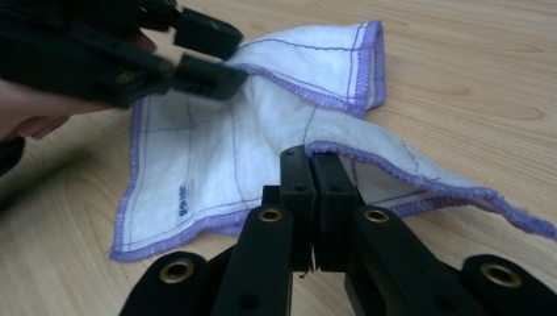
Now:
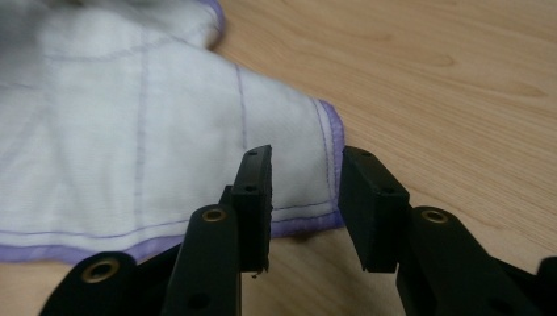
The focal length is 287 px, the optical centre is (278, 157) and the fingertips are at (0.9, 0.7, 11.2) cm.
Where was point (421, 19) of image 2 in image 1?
[501, 69]
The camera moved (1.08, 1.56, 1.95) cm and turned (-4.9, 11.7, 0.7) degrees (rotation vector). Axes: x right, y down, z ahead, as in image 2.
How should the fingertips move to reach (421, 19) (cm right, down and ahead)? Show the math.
Same point in image 1: (501, 69)
Lens distortion: small
Corrected for the turn = (501, 69) rotated by (4.9, -11.7, -0.7) degrees = (422, 52)
Shift in y = 52 - 19 = 33 px
Pixels from centre = 52 - 157 = -105 px
Depth = (focal length × move down - pixels from centre × move ahead) / shift = (287 × 1.56 - (-105) × 1.95) / 33 = (447.72 - (-204.75)) / 33 = 652.47 / 33 = 19.8 cm
Right of the camera ≈ 10.0 cm
Down from the camera ≈ -9.7 cm
Offset = (right, down, depth) - fingertips = (10.0, -9.7, 19.8) - (0.9, 0.7, 11.2) = (9.1, -10.4, 8.6) cm
Between the fingers? no
